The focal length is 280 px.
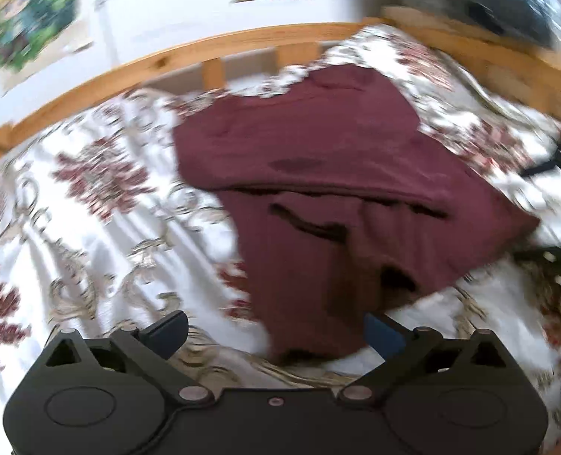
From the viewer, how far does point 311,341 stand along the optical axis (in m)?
0.19

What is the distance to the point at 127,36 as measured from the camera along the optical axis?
0.47 m

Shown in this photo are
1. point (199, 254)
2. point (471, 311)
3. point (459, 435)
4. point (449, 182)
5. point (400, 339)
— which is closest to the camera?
point (459, 435)

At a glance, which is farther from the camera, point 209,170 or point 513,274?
point 209,170

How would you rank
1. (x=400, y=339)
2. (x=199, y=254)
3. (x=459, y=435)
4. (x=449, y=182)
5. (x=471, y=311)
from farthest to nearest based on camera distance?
1. (x=449, y=182)
2. (x=199, y=254)
3. (x=471, y=311)
4. (x=400, y=339)
5. (x=459, y=435)

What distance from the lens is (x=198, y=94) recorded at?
568 mm

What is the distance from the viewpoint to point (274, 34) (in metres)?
0.56

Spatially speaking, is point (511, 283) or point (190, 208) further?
point (190, 208)

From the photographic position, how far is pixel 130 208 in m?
0.34

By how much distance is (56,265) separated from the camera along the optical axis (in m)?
0.24

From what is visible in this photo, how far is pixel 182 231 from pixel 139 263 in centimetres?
6.1

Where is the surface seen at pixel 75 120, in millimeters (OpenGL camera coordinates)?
(-397, 219, -411)

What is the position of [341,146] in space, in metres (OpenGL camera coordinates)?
(0.088, 0.118, -0.388)

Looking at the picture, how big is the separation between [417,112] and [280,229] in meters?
0.36

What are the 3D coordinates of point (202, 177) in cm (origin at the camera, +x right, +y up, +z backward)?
(-10.4, 6.7, -36.1)

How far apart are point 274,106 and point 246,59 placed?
0.22m

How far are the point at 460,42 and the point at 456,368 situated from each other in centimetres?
73.9

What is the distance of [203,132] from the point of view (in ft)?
1.45

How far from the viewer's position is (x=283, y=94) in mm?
529

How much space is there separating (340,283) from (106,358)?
190 millimetres

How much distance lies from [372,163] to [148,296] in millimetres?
308

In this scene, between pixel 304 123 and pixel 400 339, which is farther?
pixel 304 123

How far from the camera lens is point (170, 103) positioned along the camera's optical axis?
527mm
